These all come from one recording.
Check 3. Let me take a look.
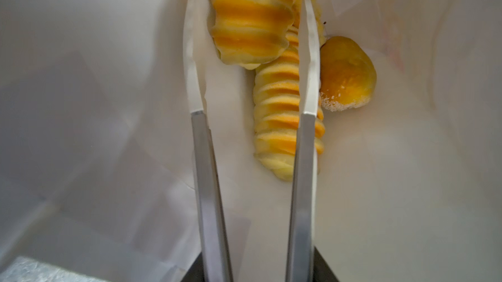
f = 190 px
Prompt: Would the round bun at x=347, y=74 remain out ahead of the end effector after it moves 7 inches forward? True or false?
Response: False

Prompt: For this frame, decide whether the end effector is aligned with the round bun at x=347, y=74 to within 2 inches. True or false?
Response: False

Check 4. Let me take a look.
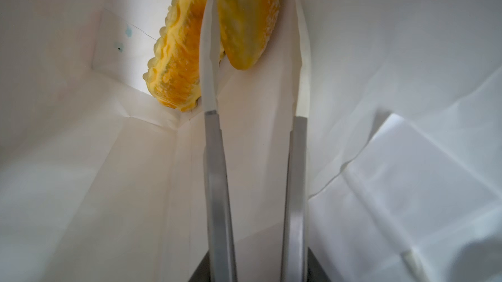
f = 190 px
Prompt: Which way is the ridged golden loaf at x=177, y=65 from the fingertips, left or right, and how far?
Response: Left by 2.9 inches

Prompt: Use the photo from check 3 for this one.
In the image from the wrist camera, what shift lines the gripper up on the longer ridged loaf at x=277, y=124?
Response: Right by 0.9 inches, up by 1.0 inches

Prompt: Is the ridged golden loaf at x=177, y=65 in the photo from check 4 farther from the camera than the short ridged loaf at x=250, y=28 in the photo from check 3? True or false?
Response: True

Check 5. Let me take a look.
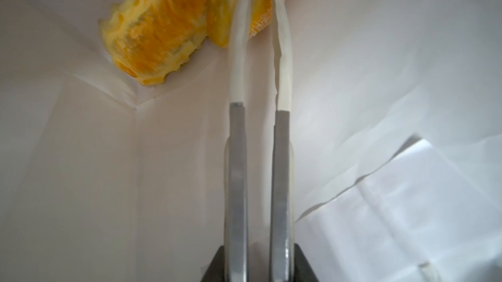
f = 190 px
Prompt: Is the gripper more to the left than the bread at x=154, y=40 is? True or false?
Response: False

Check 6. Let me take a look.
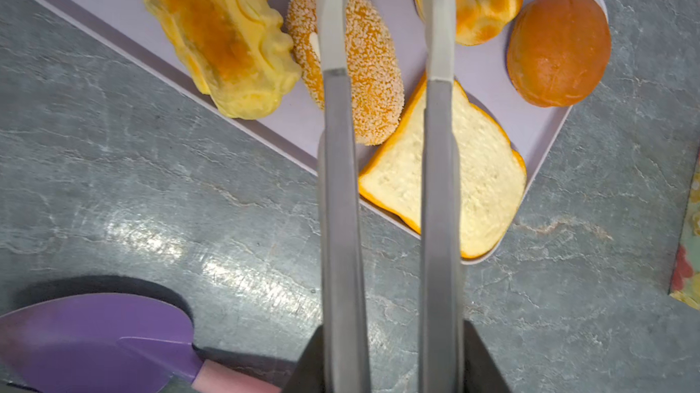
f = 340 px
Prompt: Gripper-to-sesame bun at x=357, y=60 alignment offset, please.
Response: Left by 0.6 inches, up by 1.6 inches

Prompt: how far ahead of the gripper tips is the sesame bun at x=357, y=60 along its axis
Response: About 5.6 inches

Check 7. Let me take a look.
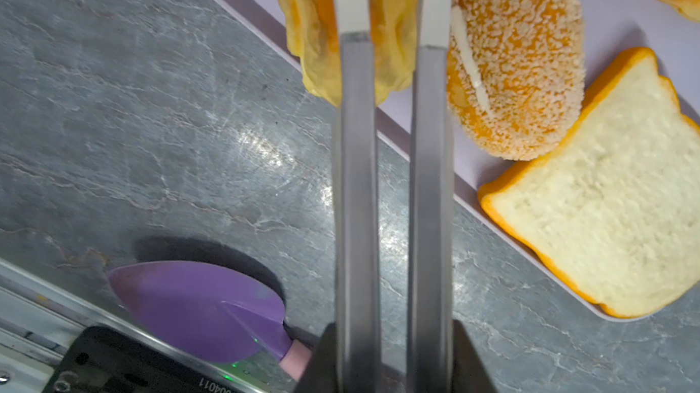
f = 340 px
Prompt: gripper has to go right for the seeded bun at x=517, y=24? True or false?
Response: True

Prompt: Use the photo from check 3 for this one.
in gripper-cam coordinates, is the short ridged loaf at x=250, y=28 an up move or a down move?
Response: Up

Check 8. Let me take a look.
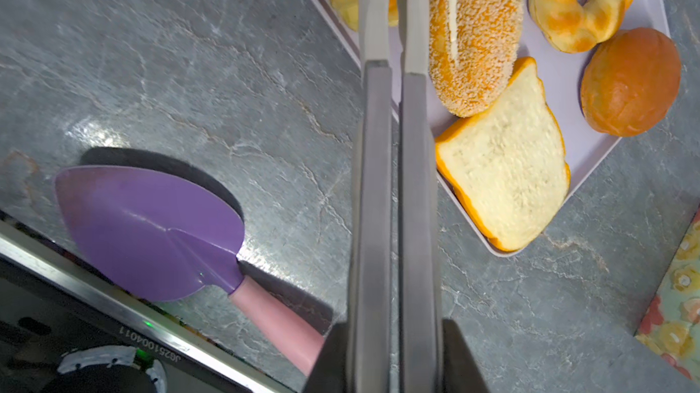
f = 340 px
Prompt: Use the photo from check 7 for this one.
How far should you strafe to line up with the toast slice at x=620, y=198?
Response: Right by 5.2 inches

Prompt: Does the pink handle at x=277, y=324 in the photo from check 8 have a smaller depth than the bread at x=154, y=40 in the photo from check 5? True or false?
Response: False

